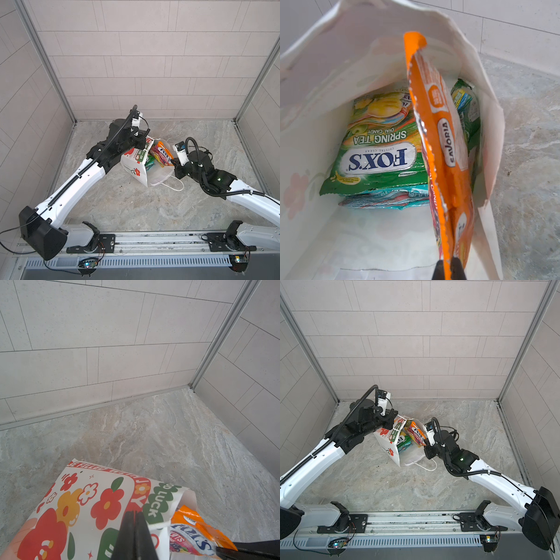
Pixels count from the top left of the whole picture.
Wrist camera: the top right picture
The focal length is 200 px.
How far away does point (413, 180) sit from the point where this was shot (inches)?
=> 9.3
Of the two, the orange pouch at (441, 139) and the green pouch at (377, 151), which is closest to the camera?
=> orange pouch
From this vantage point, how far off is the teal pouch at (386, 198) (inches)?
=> 10.5
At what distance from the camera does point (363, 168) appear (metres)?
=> 0.253
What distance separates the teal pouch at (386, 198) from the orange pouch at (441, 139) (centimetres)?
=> 19.7
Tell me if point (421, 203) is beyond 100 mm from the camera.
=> yep
